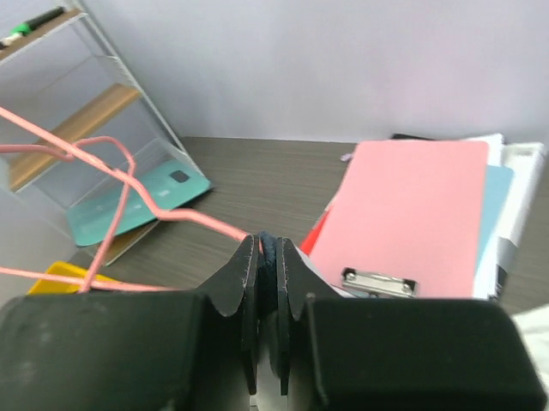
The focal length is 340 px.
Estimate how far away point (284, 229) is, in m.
0.61
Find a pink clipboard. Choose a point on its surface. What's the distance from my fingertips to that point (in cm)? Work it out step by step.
Where the fingertips would meet: at (269, 245), depth ≈ 14.9 cm
Pink clipboard: at (403, 220), depth ≈ 49.9 cm
Forward = object depth − fingertip depth = 49.9 − 14.9 = 35.0 cm
Right of the fingertips ≈ 19.3 cm
Down from the fingertips ≈ 0.5 cm
Total distance = √(forward² + right² + down²) = √(35.0² + 19.3² + 0.5²) = 40.0 cm
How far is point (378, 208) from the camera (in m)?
0.53
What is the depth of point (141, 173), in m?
0.92
